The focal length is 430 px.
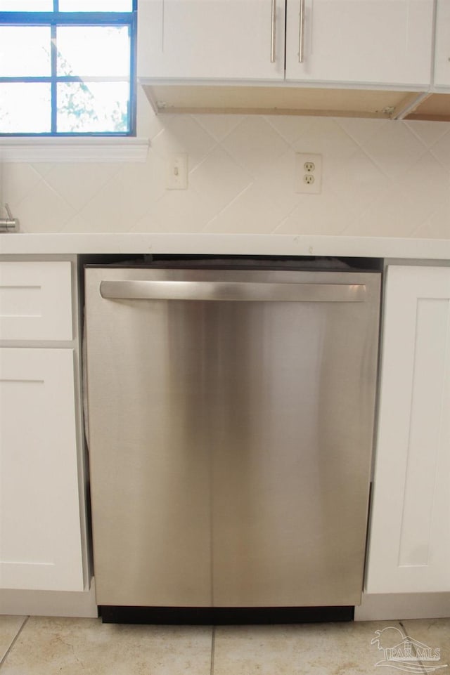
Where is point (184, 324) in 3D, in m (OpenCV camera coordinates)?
(-0.08, -0.03, 0.87)

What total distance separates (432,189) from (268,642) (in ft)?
4.61

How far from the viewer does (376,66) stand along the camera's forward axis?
3.65 feet

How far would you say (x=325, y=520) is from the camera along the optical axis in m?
0.93

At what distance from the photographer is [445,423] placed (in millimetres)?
922

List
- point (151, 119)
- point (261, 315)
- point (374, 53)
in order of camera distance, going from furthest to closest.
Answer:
point (151, 119)
point (374, 53)
point (261, 315)

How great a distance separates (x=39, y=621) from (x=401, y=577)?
2.83 ft

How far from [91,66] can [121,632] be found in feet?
5.57

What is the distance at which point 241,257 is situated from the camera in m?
1.03

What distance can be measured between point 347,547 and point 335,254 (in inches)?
25.2

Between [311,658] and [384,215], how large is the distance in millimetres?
1266

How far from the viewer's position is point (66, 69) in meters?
1.47

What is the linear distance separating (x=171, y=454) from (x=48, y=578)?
421 millimetres

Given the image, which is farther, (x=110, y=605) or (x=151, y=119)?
(x=151, y=119)

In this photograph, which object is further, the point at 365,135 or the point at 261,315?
the point at 365,135

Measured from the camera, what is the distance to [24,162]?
55.9 inches

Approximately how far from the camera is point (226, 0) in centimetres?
108

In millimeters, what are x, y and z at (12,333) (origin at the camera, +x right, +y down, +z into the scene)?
(-452, -9, 906)

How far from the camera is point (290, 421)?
2.93ft

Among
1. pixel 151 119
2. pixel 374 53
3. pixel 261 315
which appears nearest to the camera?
pixel 261 315

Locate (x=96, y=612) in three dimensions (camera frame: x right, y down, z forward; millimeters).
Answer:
(-307, 660, 1021)

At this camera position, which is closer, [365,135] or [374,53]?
[374,53]

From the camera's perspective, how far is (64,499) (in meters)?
0.94
